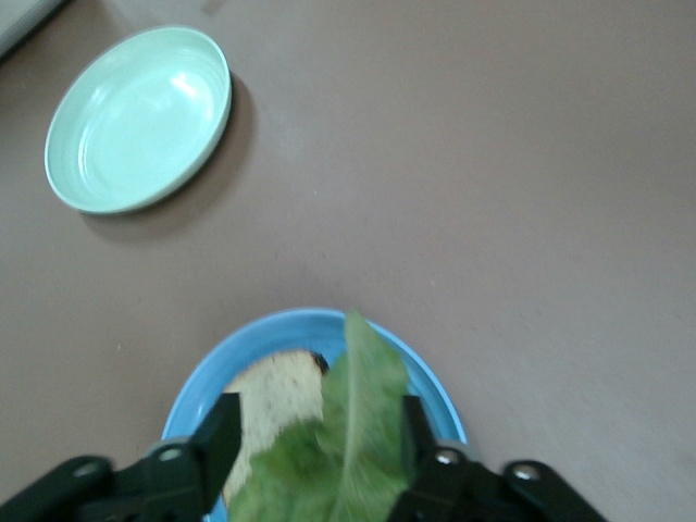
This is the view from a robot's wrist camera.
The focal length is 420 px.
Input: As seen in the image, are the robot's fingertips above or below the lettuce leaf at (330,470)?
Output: above
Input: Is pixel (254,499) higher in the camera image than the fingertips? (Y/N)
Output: N
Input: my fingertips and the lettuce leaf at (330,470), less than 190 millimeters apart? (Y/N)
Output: Y
